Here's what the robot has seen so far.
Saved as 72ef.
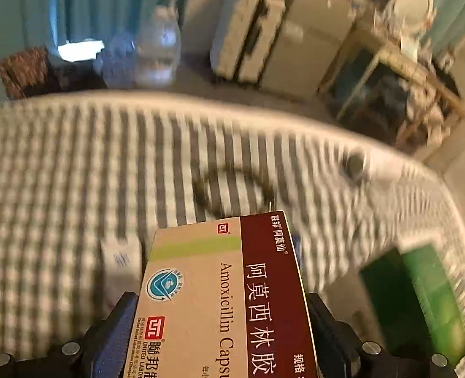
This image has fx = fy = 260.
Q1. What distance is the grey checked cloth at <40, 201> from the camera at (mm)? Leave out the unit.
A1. 196

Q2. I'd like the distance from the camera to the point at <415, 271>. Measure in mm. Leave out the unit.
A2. 106

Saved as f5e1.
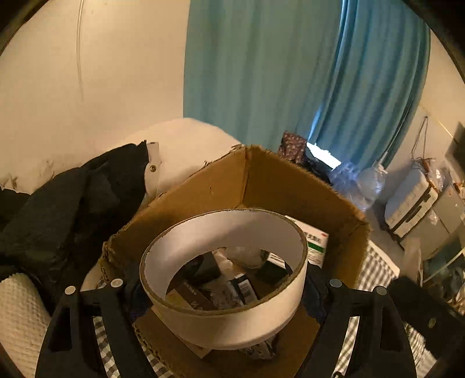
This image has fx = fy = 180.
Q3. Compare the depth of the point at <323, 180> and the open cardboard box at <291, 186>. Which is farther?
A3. point at <323, 180>

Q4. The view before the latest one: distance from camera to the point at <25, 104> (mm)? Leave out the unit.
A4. 233

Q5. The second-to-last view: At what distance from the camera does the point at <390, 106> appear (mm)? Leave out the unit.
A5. 1317

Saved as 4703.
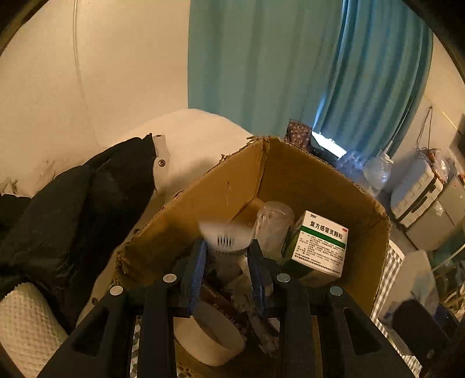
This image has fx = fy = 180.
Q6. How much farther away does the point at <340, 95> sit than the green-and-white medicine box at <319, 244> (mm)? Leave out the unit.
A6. 1142

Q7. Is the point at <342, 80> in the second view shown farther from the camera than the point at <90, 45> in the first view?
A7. no

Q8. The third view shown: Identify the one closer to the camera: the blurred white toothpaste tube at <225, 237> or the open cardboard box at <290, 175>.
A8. blurred white toothpaste tube

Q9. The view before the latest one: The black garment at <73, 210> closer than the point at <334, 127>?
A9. yes

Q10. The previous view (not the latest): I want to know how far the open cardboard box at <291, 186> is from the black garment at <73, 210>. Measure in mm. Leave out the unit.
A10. 387

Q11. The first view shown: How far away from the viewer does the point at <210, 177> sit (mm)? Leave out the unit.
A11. 266

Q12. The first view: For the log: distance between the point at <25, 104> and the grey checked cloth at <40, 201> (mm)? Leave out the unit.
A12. 144

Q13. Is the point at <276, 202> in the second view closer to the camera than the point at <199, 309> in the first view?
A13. no

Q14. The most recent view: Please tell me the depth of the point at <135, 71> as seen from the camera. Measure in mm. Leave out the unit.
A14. 344

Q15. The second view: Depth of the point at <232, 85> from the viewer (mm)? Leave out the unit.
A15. 703

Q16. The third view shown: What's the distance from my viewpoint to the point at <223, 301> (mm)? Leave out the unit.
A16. 209

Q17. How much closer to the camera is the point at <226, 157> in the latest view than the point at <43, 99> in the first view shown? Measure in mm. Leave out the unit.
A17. 36

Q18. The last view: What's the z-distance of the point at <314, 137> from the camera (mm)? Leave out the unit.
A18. 1593

